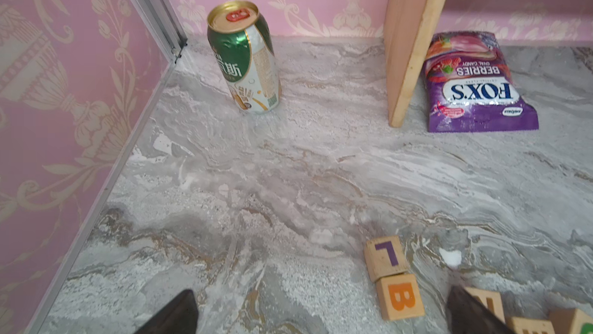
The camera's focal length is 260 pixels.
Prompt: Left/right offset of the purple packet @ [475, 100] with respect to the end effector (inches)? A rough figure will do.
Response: About 7 in to the right, I think.

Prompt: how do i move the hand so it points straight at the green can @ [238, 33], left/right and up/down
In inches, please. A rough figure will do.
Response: You'd go 3 in to the left and 3 in up.

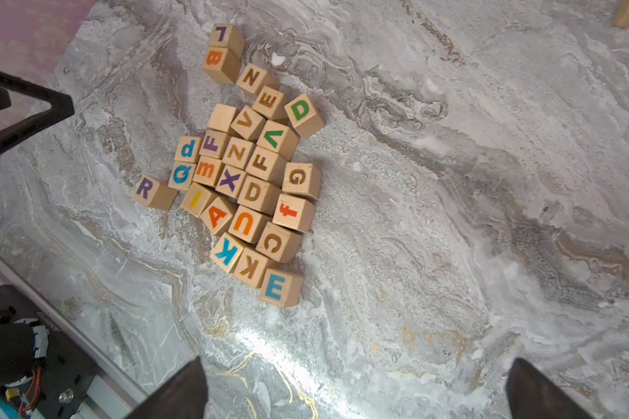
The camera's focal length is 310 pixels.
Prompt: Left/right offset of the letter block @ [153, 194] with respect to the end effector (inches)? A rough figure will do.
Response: About 9 in to the left, I think.

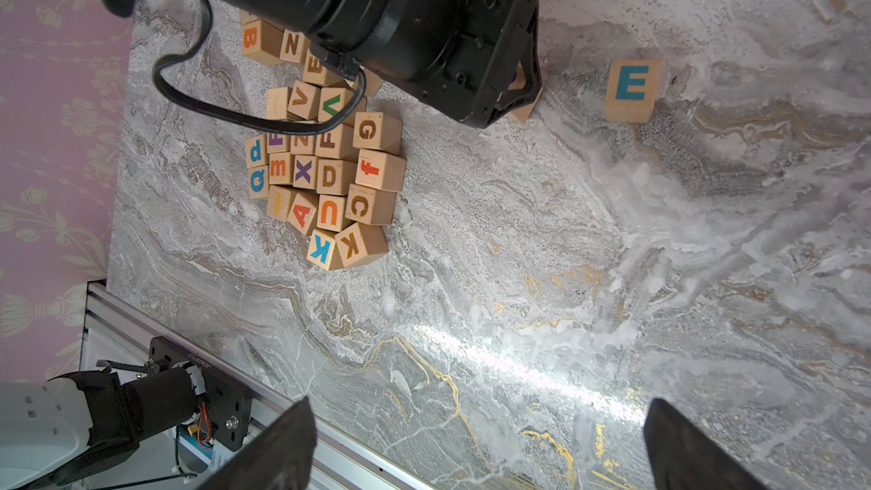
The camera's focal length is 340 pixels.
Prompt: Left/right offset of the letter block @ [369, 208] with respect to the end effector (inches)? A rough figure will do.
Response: About 4 in to the left, I think.

